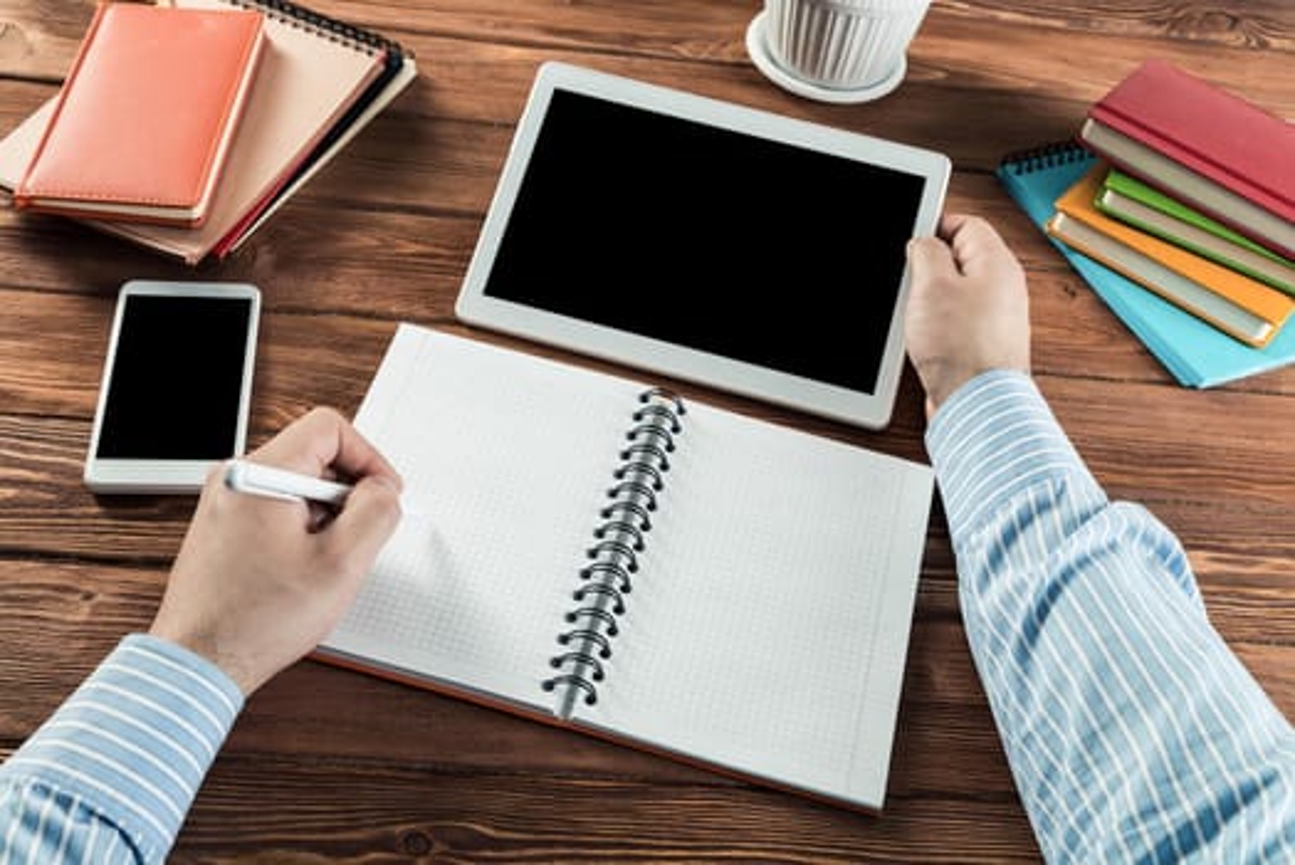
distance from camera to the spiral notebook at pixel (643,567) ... 950 millimeters
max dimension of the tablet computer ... 239 millimeters
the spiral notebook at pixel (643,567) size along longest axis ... 307 millimeters
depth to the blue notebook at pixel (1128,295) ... 1072 millimeters
